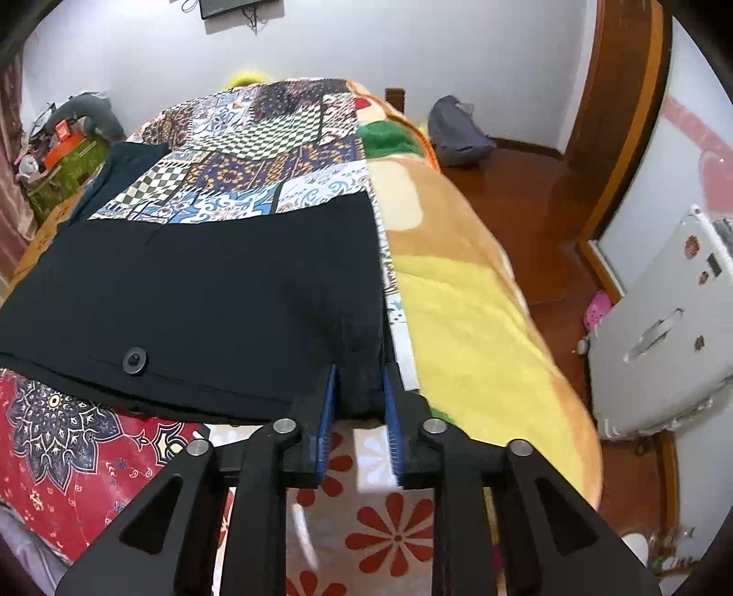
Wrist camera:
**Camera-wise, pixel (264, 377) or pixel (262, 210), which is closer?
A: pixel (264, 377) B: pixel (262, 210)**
A

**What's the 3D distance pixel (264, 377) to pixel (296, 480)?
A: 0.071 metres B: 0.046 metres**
A

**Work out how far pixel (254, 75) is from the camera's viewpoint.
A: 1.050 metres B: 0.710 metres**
A

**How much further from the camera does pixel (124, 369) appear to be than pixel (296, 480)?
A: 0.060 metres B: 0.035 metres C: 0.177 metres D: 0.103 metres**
A

